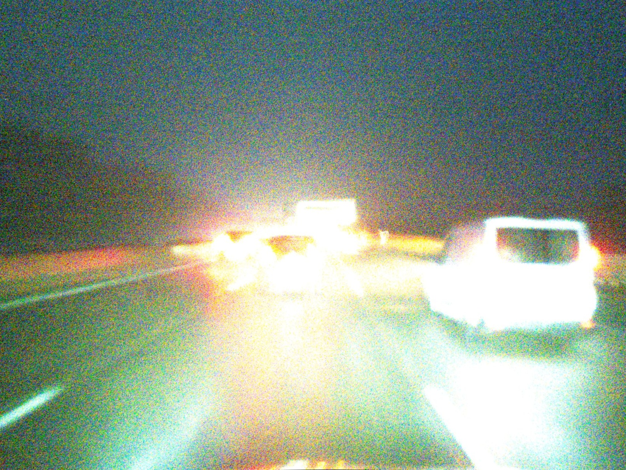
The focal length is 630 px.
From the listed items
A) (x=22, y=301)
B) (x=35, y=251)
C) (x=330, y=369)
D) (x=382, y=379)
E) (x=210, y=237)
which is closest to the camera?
(x=382, y=379)

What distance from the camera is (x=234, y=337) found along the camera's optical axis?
964 centimetres

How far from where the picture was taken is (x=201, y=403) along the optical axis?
589cm

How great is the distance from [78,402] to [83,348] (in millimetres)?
2919

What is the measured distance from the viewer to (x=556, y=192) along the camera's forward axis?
758 centimetres

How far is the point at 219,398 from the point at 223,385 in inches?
17.3

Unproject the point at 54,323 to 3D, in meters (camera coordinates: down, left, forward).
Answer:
(1.46, 4.49, 11.09)

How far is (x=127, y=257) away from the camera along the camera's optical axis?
2610cm

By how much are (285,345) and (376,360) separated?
162cm

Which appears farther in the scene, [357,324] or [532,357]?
[357,324]

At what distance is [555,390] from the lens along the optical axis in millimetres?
7139

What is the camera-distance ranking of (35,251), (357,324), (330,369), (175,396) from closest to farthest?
(175,396) < (330,369) < (357,324) < (35,251)

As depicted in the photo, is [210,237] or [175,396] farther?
[210,237]

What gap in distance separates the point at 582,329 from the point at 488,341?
1.13m

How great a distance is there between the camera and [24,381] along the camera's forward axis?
6.73 m

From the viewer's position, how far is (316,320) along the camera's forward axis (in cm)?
1140

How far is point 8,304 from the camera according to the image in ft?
43.9

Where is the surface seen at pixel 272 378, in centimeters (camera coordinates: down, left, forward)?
(150, 44, 695)

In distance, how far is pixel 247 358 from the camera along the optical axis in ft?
26.1

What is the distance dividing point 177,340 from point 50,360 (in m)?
1.89

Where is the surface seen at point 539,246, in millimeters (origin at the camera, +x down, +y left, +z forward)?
(129, -2773, 7671)

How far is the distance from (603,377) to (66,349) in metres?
6.75

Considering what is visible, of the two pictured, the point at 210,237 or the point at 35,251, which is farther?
the point at 210,237
